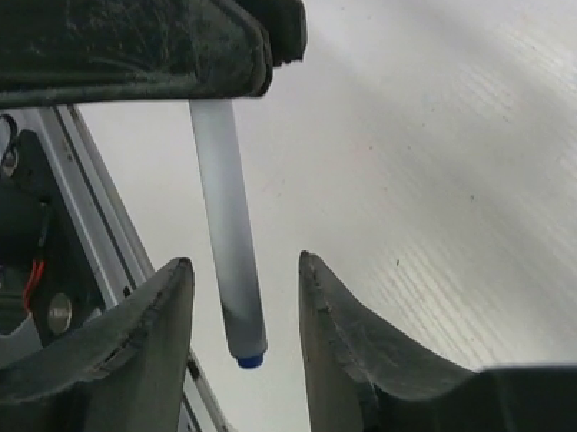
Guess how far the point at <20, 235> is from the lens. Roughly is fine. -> 16 inches
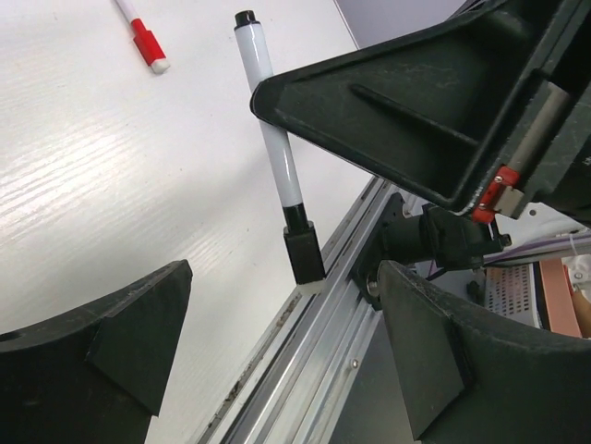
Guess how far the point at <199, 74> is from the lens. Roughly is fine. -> 13 inches
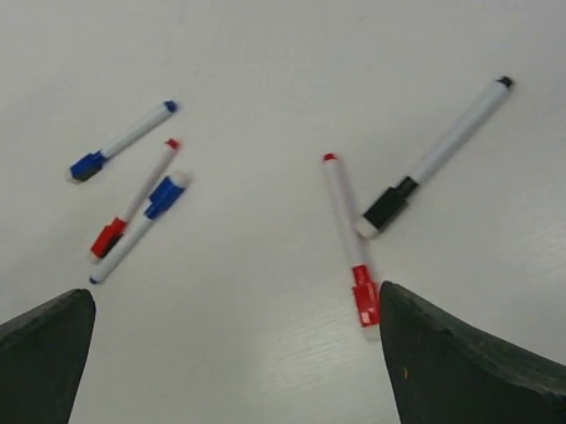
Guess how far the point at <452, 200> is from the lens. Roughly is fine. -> 11 inches
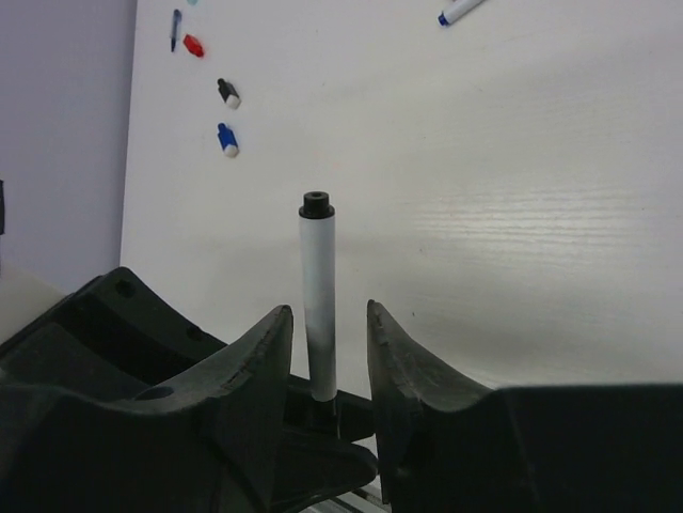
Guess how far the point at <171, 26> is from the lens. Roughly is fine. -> 21 inches
